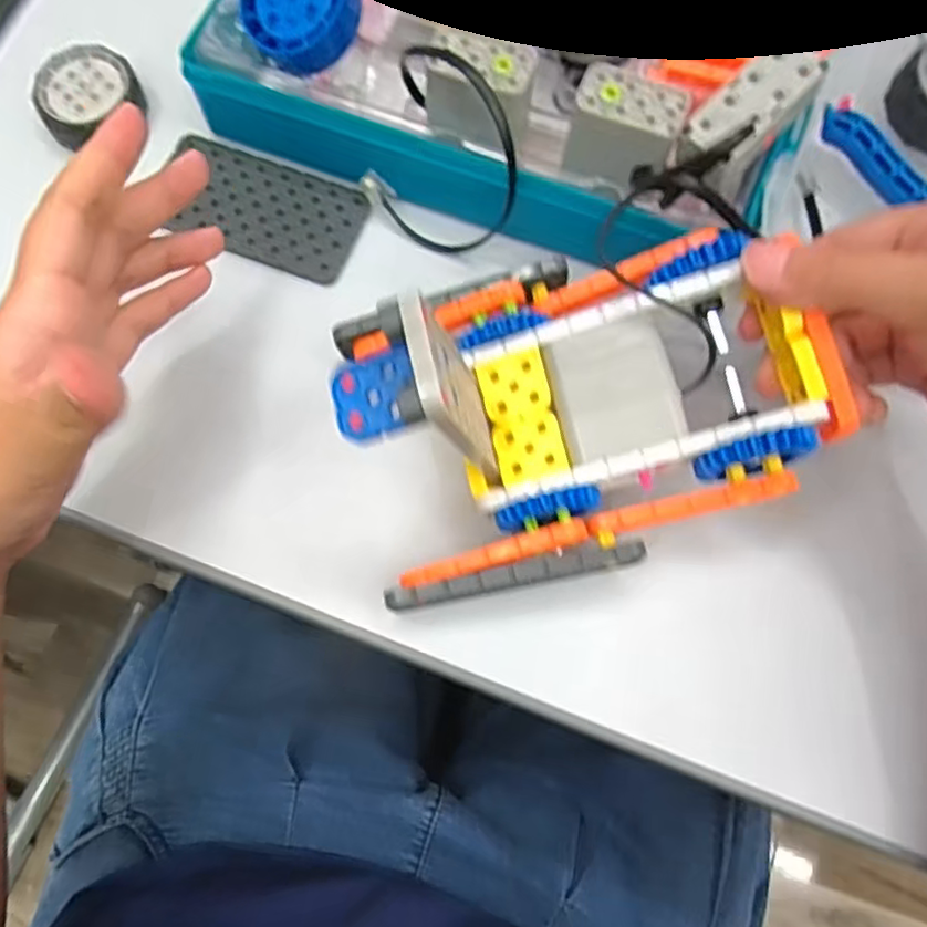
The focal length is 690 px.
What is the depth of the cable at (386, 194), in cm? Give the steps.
Opposite edges: (441, 47), (441, 255)
Actual size ≈ 8.9 cm
Size in the image = 255 - 47 = 208 px
Distance from the camera = focal length × actual size / size in the image = 690 × 8.9 / 208 = 29.5 cm
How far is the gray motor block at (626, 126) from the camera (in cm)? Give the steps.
Opposite edges: (639, 72), (610, 185)
Actual size ≈ 4.9 cm
Size in the image = √((639 - 610)² + (185 - 72)²) = 117 px
Distance from the camera = focal length × actual size / size in the image = 690 × 4.9 / 117 = 28.9 cm
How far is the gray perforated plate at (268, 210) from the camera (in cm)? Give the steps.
Opposite edges: (175, 153), (367, 221)
Actual size ≈ 9.5 cm
Size in the image = √((367 - 175)² + (221 - 153)²) = 204 px
Distance from the camera = focal length × actual size / size in the image = 690 × 9.5 / 204 = 32.1 cm
